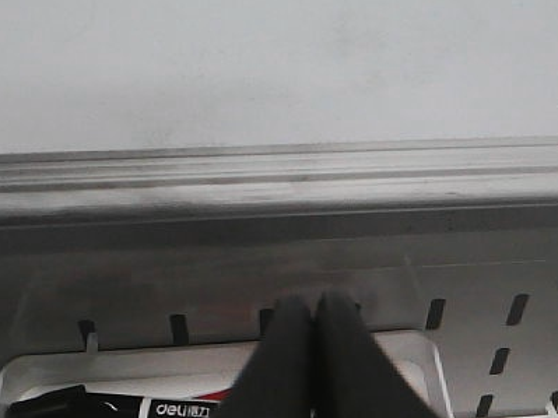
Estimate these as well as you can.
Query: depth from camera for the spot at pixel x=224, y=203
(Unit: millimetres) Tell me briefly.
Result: The depth of the spot at pixel x=224, y=203 is 200 millimetres.
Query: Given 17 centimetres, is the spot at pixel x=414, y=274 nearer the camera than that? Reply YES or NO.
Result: NO
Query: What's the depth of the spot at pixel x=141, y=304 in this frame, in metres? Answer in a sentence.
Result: Measured from the camera, the spot at pixel x=141, y=304 is 0.312 metres away.
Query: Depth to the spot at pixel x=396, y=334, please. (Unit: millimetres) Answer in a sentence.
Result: Measured from the camera, the spot at pixel x=396, y=334 is 332 millimetres away.
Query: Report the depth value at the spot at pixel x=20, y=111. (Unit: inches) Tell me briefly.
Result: The depth of the spot at pixel x=20, y=111 is 8.0 inches.
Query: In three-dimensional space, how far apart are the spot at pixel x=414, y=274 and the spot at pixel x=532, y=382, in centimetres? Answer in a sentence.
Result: In the real scene, the spot at pixel x=414, y=274 and the spot at pixel x=532, y=382 are separated by 11.9 centimetres, point to point.
